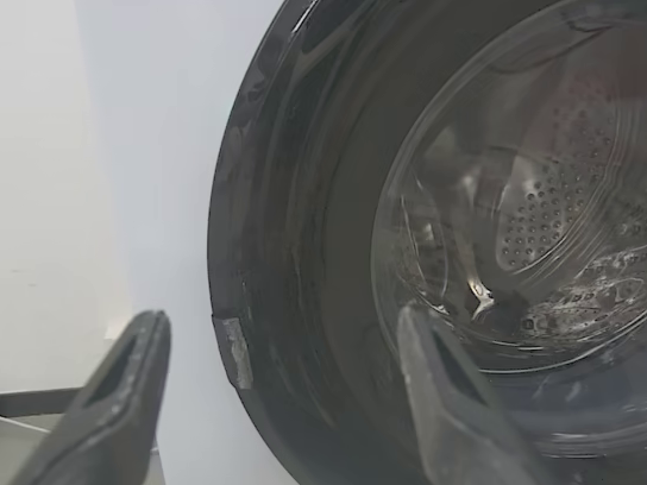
is pixel (16, 33) more distant from the lens than pixel (544, 372)
Yep.

How far apart are pixel (237, 156) and pixel (544, 372) in real space, point to point (centimeters)? Roughly is fine.
30 centimeters.

What's the distance from my viewpoint to pixel (42, 276) (centimeters)? Roughly is fine.
100 centimeters.

